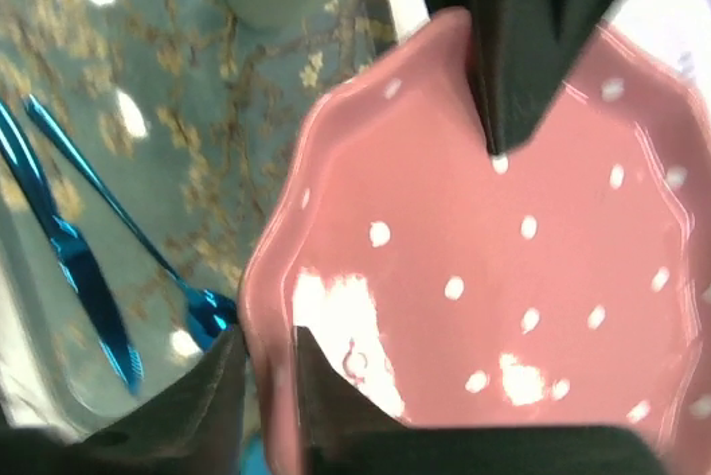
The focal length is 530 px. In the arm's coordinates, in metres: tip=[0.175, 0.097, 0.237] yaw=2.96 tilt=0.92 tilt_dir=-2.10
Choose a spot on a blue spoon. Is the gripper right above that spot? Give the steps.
Blue spoon: at (211, 312)
Spot straight below the gripper: (269, 339)
Offset right in the image: about 0.040 m, ignoring height (the point only appears left of the landing spot because of the viewpoint)
Offset up in the image: about -0.014 m, ignoring height (the point only appears above the landing spot because of the viewpoint)
Image right, in the arm's axes = (cos(yaw), sin(yaw)) = (cos(2.96), sin(2.96)) = (-0.984, 0.181)
Image up, in the arm's axes = (-sin(yaw), cos(yaw)) = (-0.181, -0.984)
Move = offset right * image right + offset up * image up = 0.040 * (-0.984, 0.181) + (-0.014) * (-0.181, -0.984) = (-0.037, 0.021) m
Goal = tip + move = (0.175, 0.097) + (-0.037, 0.021) = (0.138, 0.118) m
Distance to move = sqrt((-0.037)^2 + 0.021^2) = 0.043 m
Lined up (within 0.02 m)? 0.043 >= 0.02, so no
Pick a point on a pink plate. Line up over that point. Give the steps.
Pink plate: at (534, 285)
Spot straight below the gripper: (269, 339)
Offset right in the image: about 0.102 m
Offset up in the image: about 0.012 m
Image right, in the arm's axes = (cos(yaw), sin(yaw)) = (cos(2.96), sin(2.96)) = (-0.984, 0.181)
Image up, in the arm's axes = (-sin(yaw), cos(yaw)) = (-0.181, -0.984)
Move = offset right * image right + offset up * image up = 0.102 * (-0.984, 0.181) + 0.012 * (-0.181, -0.984) = (-0.103, 0.007) m
Goal = tip + move = (0.175, 0.097) + (-0.103, 0.007) = (0.072, 0.104) m
Distance to move = sqrt((-0.103)^2 + 0.007^2) = 0.103 m
Lined up already (within 0.02 m)? 0.103 >= 0.02, so no
